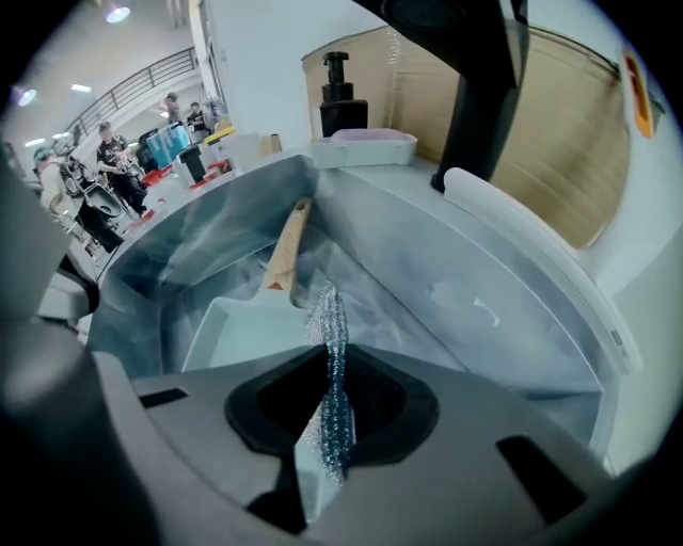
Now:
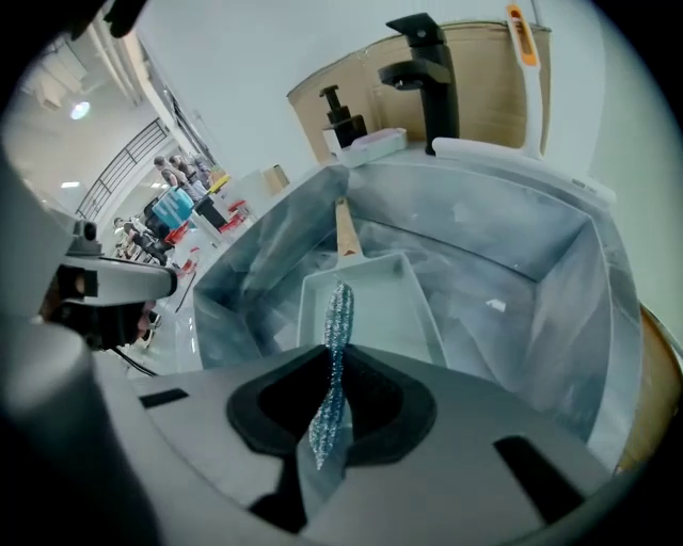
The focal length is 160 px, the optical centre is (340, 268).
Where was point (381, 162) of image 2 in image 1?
[359, 175]
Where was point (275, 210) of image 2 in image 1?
[207, 198]
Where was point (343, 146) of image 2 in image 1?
[325, 134]
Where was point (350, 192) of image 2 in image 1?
[318, 197]
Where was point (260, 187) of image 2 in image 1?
[253, 151]
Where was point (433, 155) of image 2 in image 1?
[440, 192]
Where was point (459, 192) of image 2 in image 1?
[453, 268]
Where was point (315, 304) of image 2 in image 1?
[221, 331]
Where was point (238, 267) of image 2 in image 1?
[154, 256]
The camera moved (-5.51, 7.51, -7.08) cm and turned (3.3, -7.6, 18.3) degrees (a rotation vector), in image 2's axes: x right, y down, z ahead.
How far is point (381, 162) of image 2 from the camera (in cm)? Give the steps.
In image 1: (359, 175)
Lens distortion: too large to triangulate
Depth by eye ≈ 22.2 cm
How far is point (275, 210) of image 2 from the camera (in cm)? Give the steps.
In image 1: (207, 198)
Lens distortion: too large to triangulate
Depth by eye ≈ 26.6 cm
